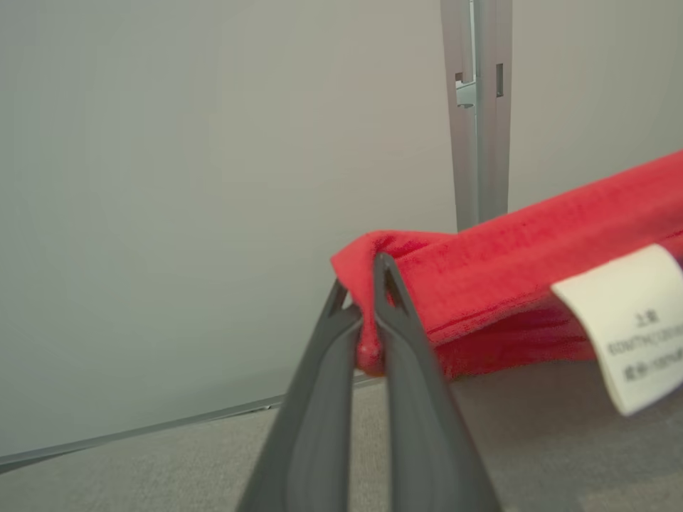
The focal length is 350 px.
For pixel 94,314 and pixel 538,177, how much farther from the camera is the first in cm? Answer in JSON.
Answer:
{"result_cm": 6.8}
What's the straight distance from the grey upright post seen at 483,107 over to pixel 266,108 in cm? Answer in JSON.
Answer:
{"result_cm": 24.1}
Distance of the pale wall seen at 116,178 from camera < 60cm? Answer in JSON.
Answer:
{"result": true}
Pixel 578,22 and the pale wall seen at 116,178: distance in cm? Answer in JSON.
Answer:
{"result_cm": 53.3}
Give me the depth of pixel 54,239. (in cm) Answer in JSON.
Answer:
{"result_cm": 43.4}
